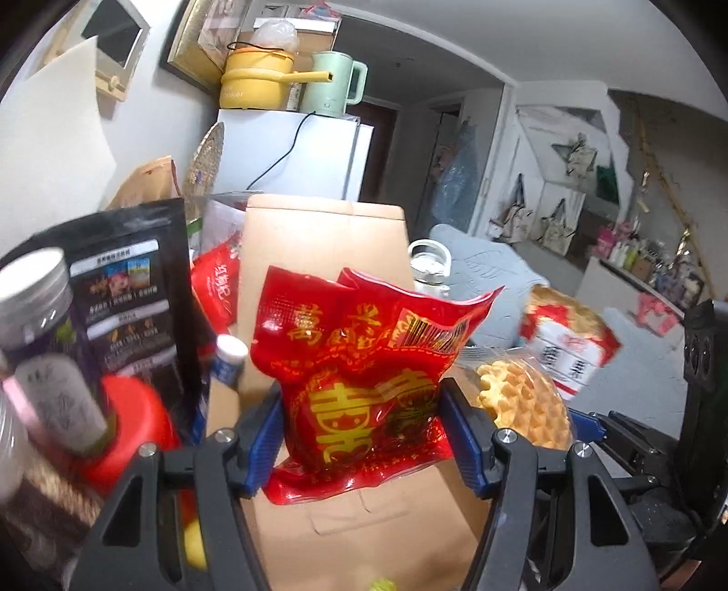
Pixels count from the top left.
The vector from the spot at (535, 206) to the red snack pouch at (364, 364) has a length of 241.6 cm.
From the lens, the red snack pouch at (364, 364) is about 9.4 cm away.
Between the spot at (144, 291) and the spot at (160, 453), the lens is nearest to the spot at (160, 453).
The distance from the camera to the spot at (145, 240) is 17.6 cm.
The distance separating the spot at (144, 291) and the spot at (200, 455) is roughly 19.4 cm.
The camera sees the spot at (200, 455) at a depth of 6.3 cm.
The spot at (321, 128) has a depth from the camera of 73.8 cm.
